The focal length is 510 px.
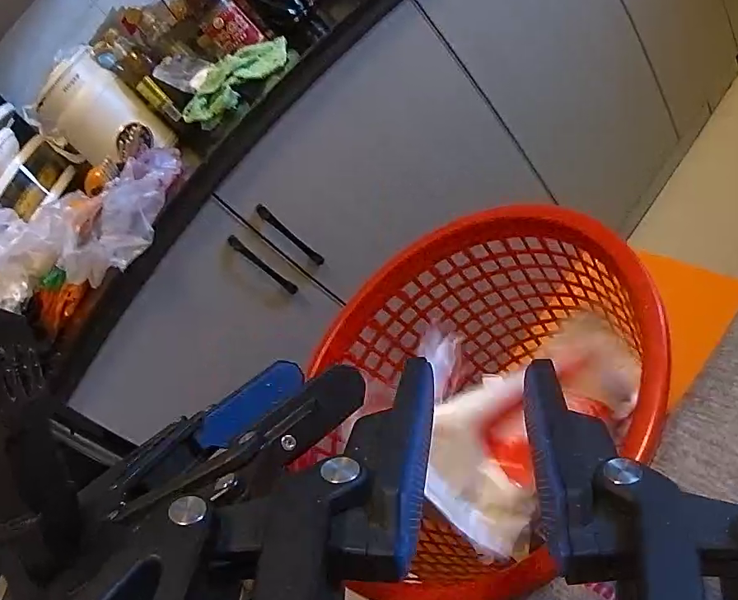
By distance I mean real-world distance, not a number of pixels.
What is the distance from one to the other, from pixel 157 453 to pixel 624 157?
3.386ft

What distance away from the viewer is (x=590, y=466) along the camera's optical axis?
0.262 ft

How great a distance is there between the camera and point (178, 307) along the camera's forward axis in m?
0.668

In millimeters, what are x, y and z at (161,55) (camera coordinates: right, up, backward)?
(-386, 406, -761)

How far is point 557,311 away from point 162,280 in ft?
1.759

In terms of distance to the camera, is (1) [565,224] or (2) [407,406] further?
(1) [565,224]

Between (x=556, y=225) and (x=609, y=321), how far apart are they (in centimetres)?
5.5

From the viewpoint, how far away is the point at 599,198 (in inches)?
37.06

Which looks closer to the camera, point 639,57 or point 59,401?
point 59,401

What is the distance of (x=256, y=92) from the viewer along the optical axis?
0.650m

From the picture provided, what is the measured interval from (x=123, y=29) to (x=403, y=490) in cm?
93.3

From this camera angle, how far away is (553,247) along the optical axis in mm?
248

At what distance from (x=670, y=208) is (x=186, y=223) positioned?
3.307 feet

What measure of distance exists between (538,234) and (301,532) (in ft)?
0.695

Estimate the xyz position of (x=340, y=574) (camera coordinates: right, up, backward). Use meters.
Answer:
(-0.006, -0.042, -0.070)

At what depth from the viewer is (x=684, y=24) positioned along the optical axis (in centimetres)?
86.0

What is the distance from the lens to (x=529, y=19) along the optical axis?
0.708 meters

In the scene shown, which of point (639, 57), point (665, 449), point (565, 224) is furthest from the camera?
point (639, 57)

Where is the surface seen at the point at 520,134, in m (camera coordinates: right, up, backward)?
(0.254, 0.281, -0.797)

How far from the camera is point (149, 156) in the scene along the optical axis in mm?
630

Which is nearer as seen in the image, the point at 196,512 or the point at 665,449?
the point at 196,512

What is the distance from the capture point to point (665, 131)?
3.157 ft

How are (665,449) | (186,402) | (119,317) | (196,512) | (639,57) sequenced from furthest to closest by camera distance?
(639,57) → (186,402) → (119,317) → (665,449) → (196,512)
